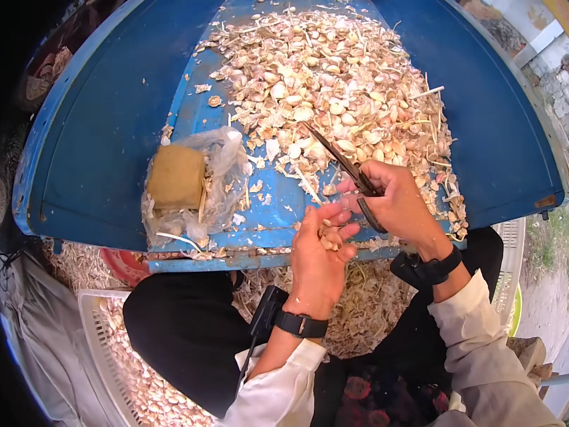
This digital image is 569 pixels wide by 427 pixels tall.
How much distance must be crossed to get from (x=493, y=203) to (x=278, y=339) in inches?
16.45

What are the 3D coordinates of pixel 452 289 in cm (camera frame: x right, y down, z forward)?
(20.8, 9.6, 20.2)

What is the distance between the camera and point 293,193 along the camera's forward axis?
34.0 cm

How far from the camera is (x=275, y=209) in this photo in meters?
0.335

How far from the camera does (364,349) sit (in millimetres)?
493

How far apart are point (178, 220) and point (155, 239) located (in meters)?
0.050

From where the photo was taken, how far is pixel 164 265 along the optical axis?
12.24 inches

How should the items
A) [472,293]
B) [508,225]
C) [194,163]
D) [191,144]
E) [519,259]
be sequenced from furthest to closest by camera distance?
[508,225] > [519,259] > [191,144] > [194,163] > [472,293]

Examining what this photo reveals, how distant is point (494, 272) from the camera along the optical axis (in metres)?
0.277

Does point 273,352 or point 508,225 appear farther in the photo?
point 508,225

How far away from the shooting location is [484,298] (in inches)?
7.36

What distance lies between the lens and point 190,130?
372 mm

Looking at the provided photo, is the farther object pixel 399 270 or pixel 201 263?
pixel 201 263

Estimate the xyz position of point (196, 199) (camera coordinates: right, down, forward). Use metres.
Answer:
(-0.129, -0.021, 0.299)

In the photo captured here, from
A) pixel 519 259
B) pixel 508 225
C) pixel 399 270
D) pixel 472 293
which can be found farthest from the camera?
pixel 508 225

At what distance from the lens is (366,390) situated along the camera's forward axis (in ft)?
0.817

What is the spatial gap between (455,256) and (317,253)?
0.171 m

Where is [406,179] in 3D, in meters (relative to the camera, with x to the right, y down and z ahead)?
(0.137, -0.041, 0.217)

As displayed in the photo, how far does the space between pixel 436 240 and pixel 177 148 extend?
0.385 m

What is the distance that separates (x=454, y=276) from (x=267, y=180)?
30.4 cm

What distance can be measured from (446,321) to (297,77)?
19.62 inches

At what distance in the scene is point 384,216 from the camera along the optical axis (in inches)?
8.90

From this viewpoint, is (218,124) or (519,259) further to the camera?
(519,259)
